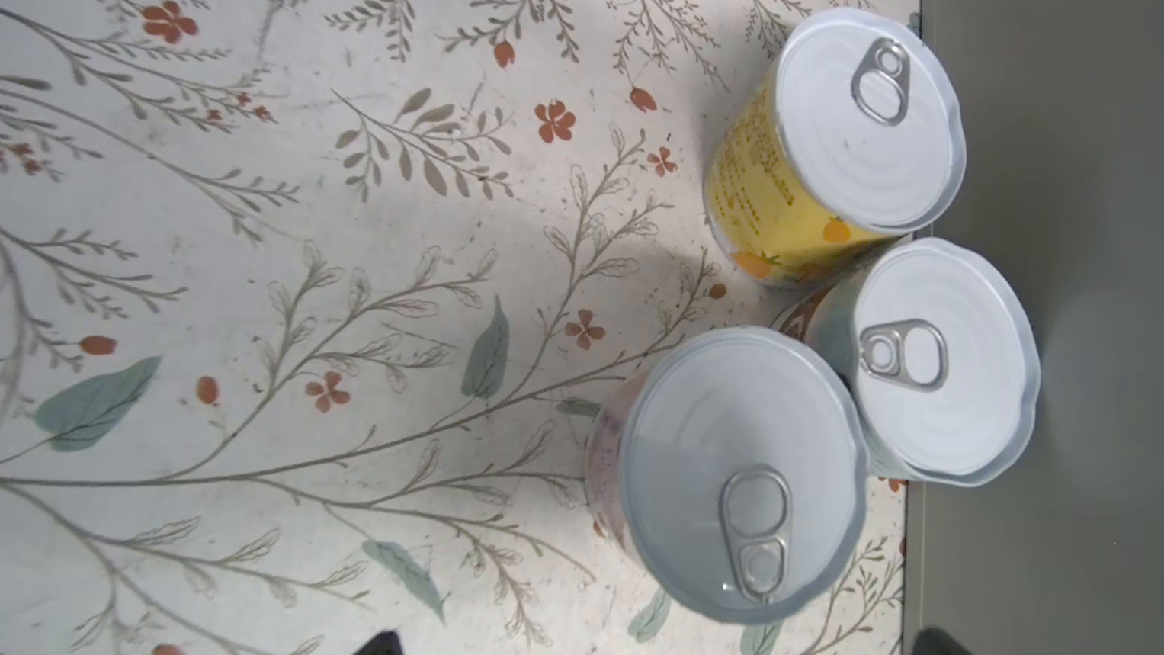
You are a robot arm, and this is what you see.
- Any idea how wide the yellow can seen at column 836, row 167 is?
- 72mm.
- Say which is nearer to the lens: the white-lidded can seen at column 725, row 450 or the yellow can seen at column 836, row 167.
- The white-lidded can.
- What's the minimum gripper opening that fits around the white-lidded can seen at column 725, row 450?
- 76mm.
